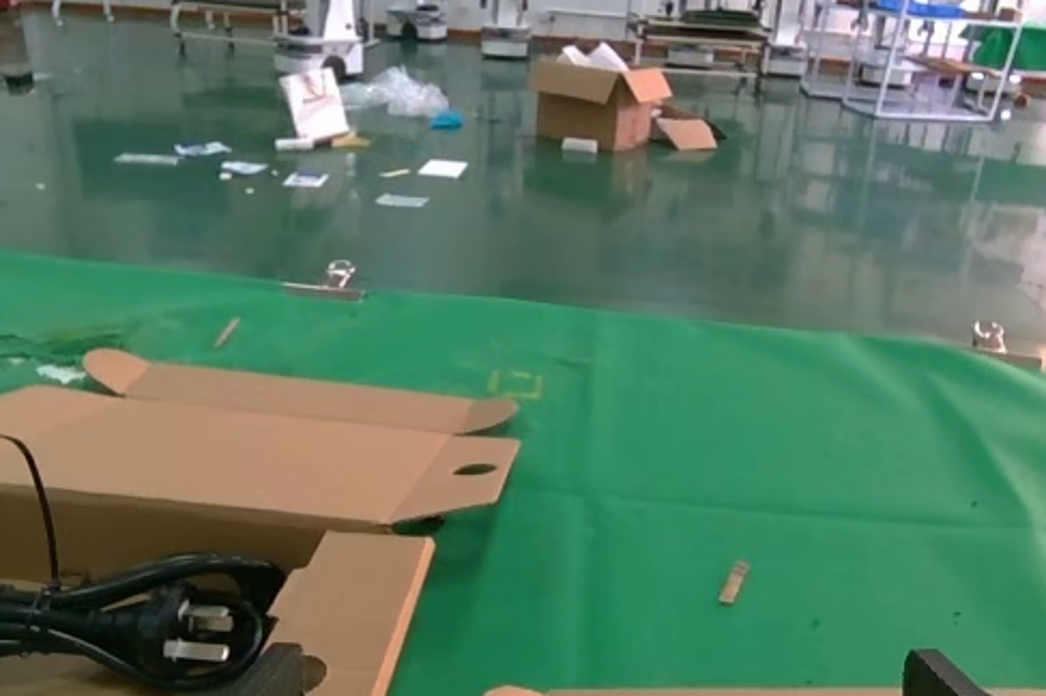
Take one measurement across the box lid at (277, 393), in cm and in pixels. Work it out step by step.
True size ≈ 29.4 cm
Edge pixels: (87, 369), (505, 422)
Size in pixels = √((505 − 87)² + (422 − 369)²) = 421 px
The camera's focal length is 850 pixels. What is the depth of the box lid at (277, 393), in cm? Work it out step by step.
Depth = focal length × true size / size in pixels = 850 × 29.4 / 421 = 59.4 cm
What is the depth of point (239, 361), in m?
0.629
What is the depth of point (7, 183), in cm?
318.5
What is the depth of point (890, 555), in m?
0.477
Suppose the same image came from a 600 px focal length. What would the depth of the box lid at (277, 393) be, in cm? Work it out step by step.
Depth = focal length × true size / size in pixels = 600 × 29.4 / 421 = 41.9 cm
